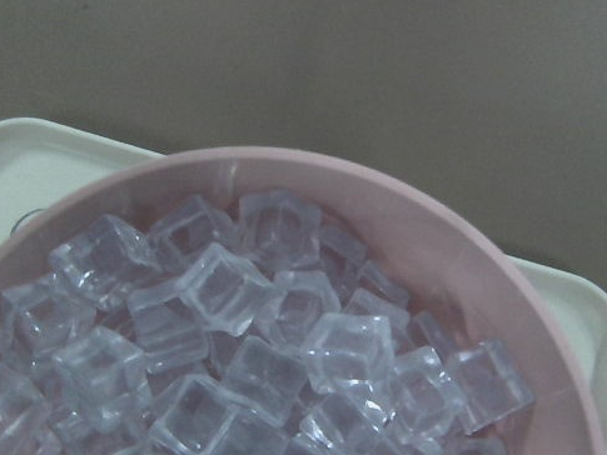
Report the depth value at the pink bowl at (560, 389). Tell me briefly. Roughly 169mm from the viewpoint.
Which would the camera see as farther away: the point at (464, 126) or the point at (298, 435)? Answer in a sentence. The farther one is the point at (464, 126).
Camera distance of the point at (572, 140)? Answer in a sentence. It's roughly 264mm from the lens.
